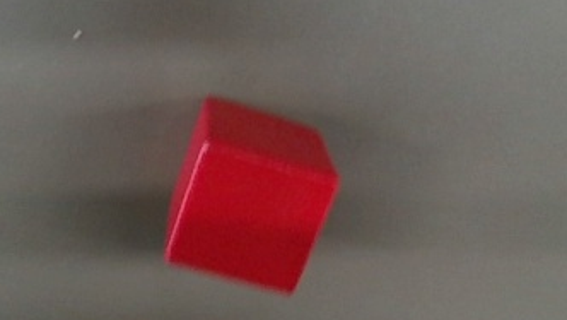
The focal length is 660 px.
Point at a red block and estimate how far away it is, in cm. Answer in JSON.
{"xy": [258, 183], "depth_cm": 22.7}
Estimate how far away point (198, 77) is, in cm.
26.4
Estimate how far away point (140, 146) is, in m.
0.272
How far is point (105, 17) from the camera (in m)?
0.254
